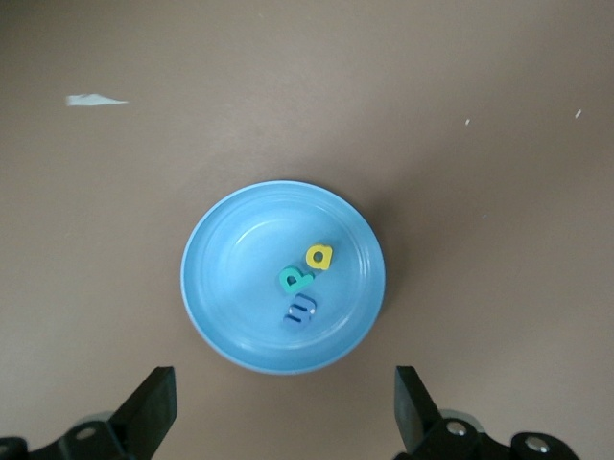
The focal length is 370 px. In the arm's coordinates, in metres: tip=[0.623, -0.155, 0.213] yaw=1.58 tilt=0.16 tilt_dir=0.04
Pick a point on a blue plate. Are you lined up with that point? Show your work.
Blue plate: at (222, 287)
Spot straight below the gripper: (298, 245)
Offset right in the picture ~ -0.078 m
Offset up in the picture ~ -0.041 m
Picture right, in the arm's axes = (cos(yaw), sin(yaw)) = (cos(1.58), sin(1.58)) = (-0.009, 1.000)
Picture up, in the arm's axes = (-sin(yaw), cos(yaw)) = (-1.000, -0.009)
Move = offset right * picture right + offset up * picture up = -0.078 * (-0.009, 1.000) + (-0.041) * (-1.000, -0.009) = (0.042, -0.078) m
New position = tip + move = (0.623, -0.155) + (0.042, -0.078) = (0.665, -0.233) m
Distance to move = sqrt(0.042**2 + (-0.078)**2) = 0.089 m
Lined up (within 0.02 m)? 0.089 >= 0.02, so no
